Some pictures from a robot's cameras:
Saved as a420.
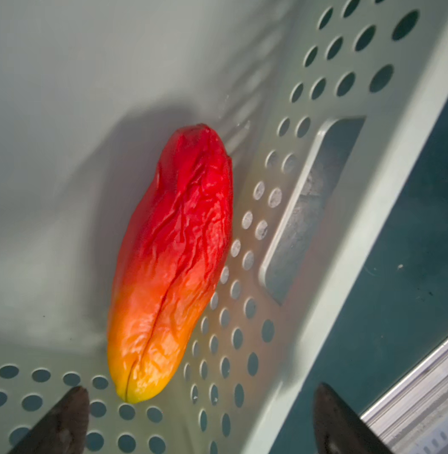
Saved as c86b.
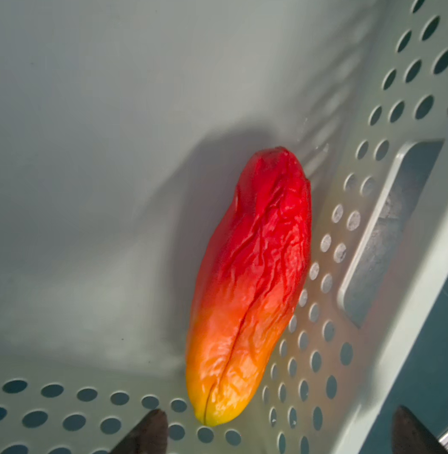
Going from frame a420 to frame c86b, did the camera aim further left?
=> yes
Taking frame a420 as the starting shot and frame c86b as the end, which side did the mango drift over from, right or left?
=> left
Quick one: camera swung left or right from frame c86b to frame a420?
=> right
